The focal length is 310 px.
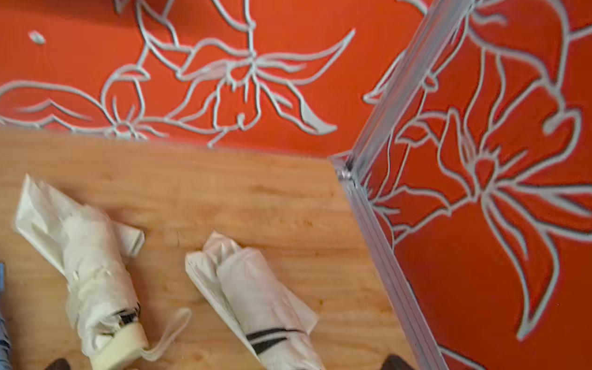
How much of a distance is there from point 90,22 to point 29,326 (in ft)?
1.267

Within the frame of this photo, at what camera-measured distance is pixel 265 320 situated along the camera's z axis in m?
0.331

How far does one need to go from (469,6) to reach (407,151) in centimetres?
19.9

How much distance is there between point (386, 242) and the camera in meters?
0.585

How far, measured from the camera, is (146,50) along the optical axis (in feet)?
1.505

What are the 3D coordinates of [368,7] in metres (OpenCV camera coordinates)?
(0.105, -0.256, 0.533)

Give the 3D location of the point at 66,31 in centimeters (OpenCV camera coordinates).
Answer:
(-33.7, -21.2, 40.6)

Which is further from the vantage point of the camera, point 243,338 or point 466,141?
point 466,141

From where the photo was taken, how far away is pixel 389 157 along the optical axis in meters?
0.622

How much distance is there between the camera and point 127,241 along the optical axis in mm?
356

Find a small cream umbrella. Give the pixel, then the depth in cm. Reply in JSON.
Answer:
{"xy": [268, 315], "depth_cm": 33.5}

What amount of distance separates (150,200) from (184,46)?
0.232 metres

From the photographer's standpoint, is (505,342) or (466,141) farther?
(466,141)

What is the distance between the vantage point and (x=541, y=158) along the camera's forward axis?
39.0 cm

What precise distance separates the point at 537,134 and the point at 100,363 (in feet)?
1.607

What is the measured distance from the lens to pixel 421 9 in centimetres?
55.6

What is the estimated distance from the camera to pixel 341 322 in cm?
41.1

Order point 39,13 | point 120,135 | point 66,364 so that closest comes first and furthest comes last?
1. point 66,364
2. point 39,13
3. point 120,135
